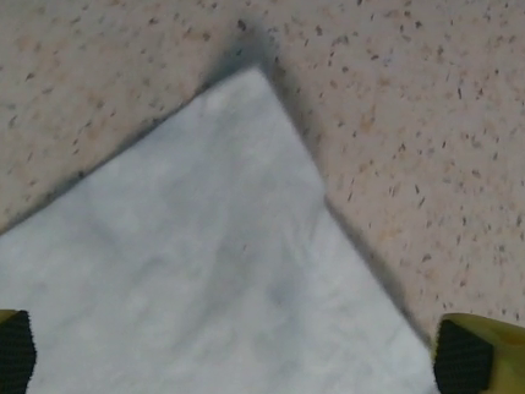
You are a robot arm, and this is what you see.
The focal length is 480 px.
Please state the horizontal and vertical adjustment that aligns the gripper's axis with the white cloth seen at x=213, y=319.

left 0.6 centimetres; down 6.4 centimetres

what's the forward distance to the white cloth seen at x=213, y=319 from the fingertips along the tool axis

roughly 6.7 centimetres

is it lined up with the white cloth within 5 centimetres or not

no

